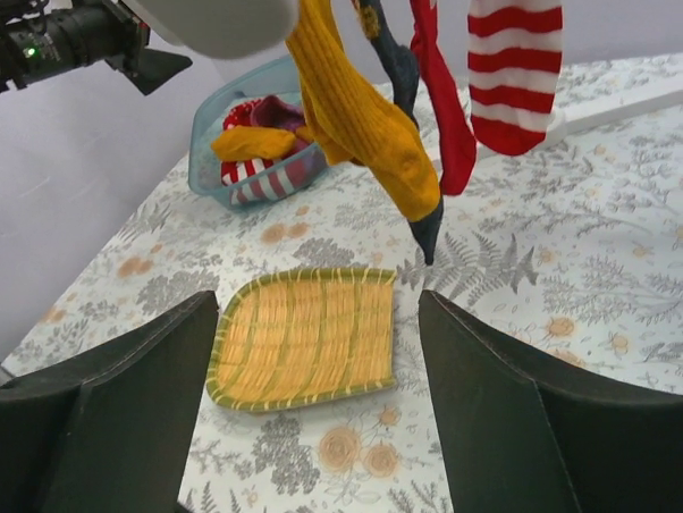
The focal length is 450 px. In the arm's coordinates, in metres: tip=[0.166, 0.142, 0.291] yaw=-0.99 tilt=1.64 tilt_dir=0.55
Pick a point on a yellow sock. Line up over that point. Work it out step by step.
Yellow sock: at (351, 120)
Going straight down, the gripper lands at: (469, 508)
Error right in the image ≈ 0.024 m (measured in the arm's xy plane; from this camera angle, the point appears left of the landing spot)
Error up in the image ≈ 0.068 m
Image right, in the arm's axes = (cos(yaw), sin(yaw)) = (cos(-0.99), sin(-0.99)) = (0.549, -0.836)
Image up, in the arm's axes = (-sin(yaw), cos(yaw)) = (0.836, 0.549)
Move = error right × image right + error up × image up = 0.024 × (0.549, -0.836) + 0.068 × (0.836, 0.549) = (0.070, 0.017) m
Goal = tip + move = (0.166, 0.142) + (0.070, 0.017) = (0.236, 0.159) m
Distance to move = √(0.070² + 0.017²) = 0.072 m
Lined up already (within 0.02 m)? 0.072 ≥ 0.02, so no
